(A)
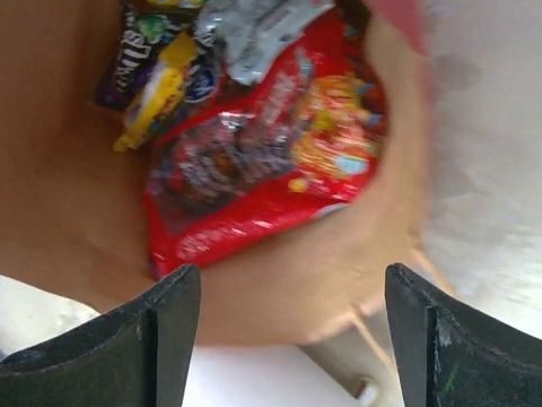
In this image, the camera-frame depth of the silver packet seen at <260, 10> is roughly 33 cm.
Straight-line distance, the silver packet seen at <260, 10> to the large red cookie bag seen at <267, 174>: 12 cm.
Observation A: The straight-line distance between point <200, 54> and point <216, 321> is 21 cm.
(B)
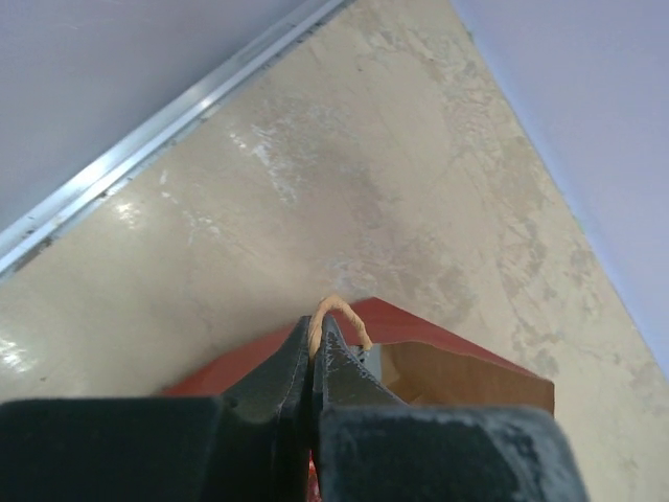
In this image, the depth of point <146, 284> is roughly 39 cm.
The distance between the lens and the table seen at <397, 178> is 50 cm.
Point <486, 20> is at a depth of 52 cm.
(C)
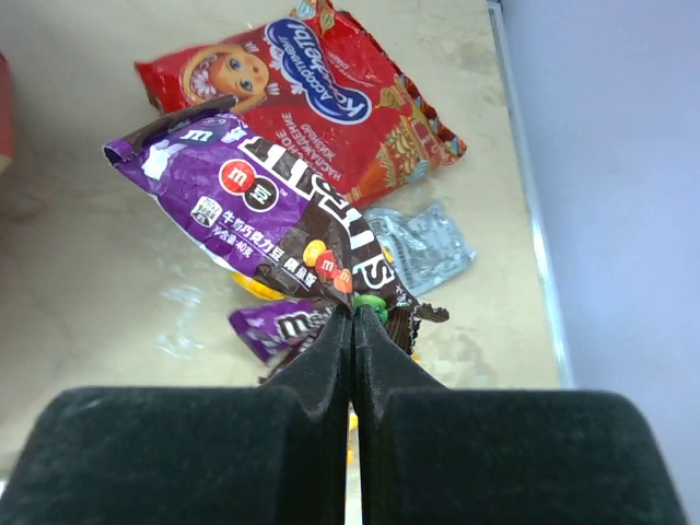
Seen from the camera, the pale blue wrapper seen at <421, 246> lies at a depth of 40 cm.
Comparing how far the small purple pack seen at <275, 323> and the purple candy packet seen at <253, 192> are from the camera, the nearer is the purple candy packet.
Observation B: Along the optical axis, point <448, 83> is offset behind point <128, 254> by 14 cm.
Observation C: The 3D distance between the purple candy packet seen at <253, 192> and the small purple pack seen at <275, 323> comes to 19 cm.
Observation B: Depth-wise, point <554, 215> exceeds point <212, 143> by 21 cm.
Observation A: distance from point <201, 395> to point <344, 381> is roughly 18 cm
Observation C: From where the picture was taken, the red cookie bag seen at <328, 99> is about 36 cm away.
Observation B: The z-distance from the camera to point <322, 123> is 45 cm.
